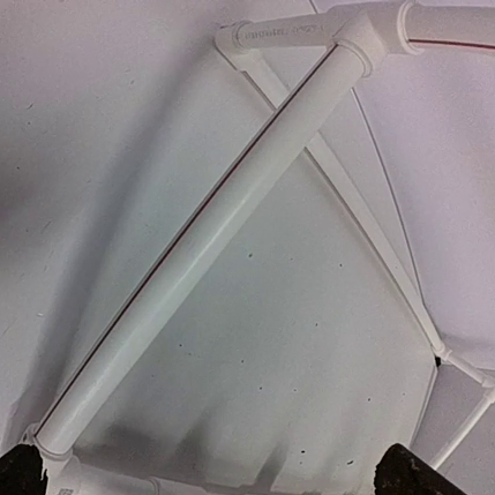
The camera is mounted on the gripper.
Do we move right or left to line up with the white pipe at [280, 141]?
Right

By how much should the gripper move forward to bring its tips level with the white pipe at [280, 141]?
Approximately 14.3 cm

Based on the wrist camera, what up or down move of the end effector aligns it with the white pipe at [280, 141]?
6.4 cm up

